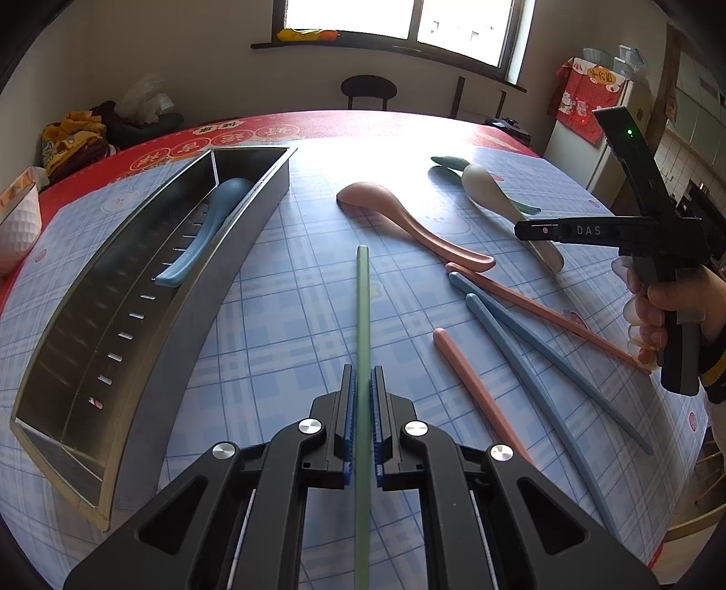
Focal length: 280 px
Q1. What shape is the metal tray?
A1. Long and rectangular

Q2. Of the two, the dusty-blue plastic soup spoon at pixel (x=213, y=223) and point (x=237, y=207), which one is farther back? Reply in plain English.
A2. Looks like the dusty-blue plastic soup spoon at pixel (x=213, y=223).

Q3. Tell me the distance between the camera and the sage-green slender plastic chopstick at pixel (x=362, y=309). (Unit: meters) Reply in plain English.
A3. Roughly 0.156 m.

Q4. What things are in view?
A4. Chopsticks, spoons, metal tray, gripper, hand, table, chair, window

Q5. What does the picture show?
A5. A black gripper holds a chopstick over a table with a checked cloth, with spoons, more chopsticks and a metal tray around it, while a hand holds another black device at the right.

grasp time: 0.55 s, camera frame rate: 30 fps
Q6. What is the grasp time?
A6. 0.55 s

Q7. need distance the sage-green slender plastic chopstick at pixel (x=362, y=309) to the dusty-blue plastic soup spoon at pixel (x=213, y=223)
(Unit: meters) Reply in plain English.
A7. They're about 0.133 m apart.

